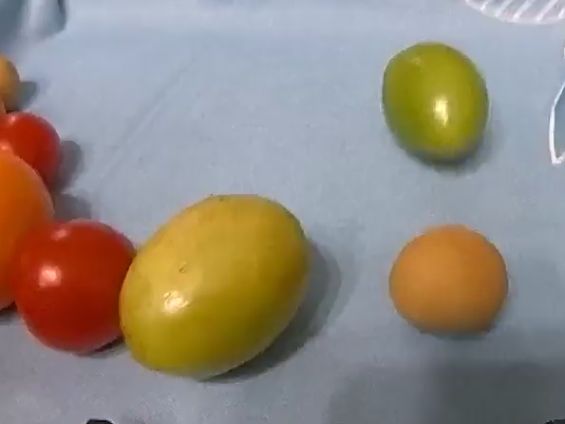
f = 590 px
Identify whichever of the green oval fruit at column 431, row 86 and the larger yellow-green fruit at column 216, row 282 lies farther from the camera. green oval fruit
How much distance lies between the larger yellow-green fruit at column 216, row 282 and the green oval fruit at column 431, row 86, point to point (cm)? 9.1
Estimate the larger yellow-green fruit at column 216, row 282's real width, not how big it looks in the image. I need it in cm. 4.6
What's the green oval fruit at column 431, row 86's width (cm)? 3.2
